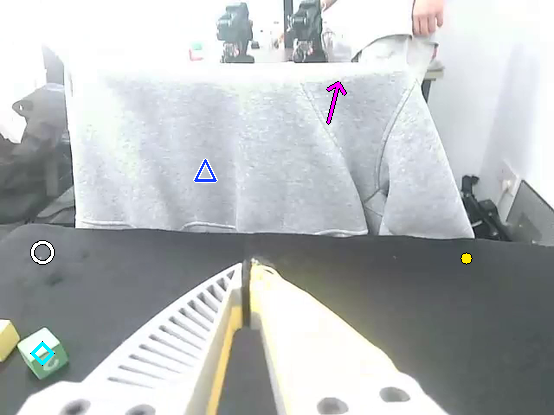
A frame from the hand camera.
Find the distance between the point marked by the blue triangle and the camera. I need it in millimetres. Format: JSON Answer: {"result_mm": 590}
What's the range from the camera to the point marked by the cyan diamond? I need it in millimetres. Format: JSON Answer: {"result_mm": 342}
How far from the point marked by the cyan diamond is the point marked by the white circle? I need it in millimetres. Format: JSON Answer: {"result_mm": 230}
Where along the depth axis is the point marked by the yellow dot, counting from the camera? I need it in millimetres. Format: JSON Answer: {"result_mm": 486}
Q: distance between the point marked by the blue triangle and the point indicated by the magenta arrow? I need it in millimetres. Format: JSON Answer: {"result_mm": 228}
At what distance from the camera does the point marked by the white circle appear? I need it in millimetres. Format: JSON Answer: {"result_mm": 535}
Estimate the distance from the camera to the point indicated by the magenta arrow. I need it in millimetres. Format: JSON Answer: {"result_mm": 510}
